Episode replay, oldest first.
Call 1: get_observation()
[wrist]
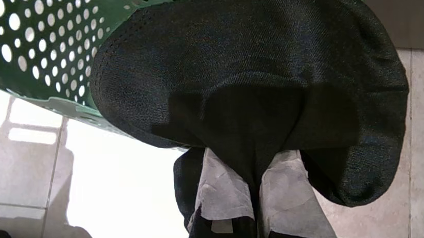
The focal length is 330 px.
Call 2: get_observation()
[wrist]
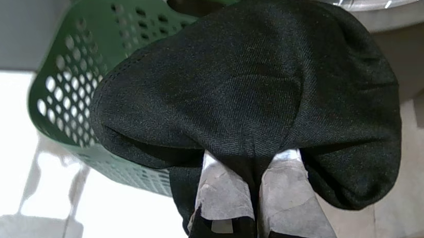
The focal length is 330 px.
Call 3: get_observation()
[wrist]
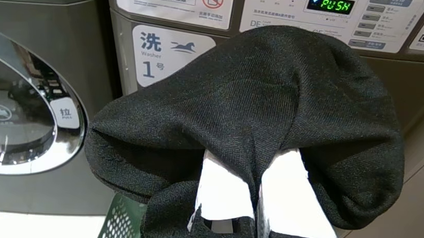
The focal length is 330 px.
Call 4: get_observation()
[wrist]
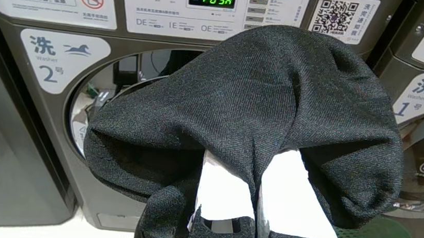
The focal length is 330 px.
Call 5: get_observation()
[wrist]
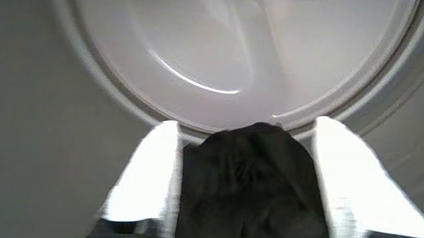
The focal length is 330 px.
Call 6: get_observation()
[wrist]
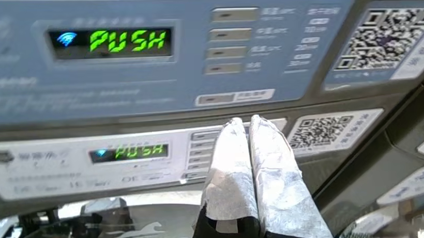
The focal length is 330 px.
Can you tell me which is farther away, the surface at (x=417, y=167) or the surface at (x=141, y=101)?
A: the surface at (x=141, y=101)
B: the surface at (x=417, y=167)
B: the surface at (x=417, y=167)
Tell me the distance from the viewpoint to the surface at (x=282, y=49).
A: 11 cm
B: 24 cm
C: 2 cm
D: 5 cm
B: 24 cm
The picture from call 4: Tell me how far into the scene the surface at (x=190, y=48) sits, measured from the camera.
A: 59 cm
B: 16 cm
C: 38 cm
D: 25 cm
A: 59 cm
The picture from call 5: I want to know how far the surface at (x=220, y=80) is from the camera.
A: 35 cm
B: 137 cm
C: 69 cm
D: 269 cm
C: 69 cm
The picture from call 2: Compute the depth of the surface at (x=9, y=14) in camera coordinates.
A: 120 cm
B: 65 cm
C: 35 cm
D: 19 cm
B: 65 cm
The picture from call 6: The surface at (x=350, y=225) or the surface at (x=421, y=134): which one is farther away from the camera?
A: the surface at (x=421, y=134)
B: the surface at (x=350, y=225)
B: the surface at (x=350, y=225)
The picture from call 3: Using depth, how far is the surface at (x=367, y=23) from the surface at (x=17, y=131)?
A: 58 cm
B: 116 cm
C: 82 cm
C: 82 cm
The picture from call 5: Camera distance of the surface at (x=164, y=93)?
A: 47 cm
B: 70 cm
B: 70 cm
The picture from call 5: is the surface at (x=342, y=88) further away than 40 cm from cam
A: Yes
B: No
A: Yes
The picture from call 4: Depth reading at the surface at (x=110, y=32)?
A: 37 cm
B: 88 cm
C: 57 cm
C: 57 cm
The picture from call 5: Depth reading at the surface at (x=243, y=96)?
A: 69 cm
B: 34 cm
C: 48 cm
A: 69 cm
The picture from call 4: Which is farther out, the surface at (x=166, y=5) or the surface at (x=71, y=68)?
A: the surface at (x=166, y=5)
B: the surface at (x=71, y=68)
B: the surface at (x=71, y=68)
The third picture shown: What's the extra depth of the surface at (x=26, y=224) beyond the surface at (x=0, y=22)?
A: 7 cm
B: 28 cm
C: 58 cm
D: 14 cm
C: 58 cm
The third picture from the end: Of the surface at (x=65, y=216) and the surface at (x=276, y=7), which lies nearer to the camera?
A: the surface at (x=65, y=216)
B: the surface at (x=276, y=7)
B: the surface at (x=276, y=7)
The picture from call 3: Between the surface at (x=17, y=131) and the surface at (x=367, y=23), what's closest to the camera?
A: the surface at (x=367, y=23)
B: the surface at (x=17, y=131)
A: the surface at (x=367, y=23)
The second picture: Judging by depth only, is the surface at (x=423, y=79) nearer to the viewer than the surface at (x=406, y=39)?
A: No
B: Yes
A: No
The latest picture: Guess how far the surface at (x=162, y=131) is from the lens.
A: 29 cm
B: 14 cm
A: 29 cm
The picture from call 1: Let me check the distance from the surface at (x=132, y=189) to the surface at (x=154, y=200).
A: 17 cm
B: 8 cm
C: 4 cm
C: 4 cm
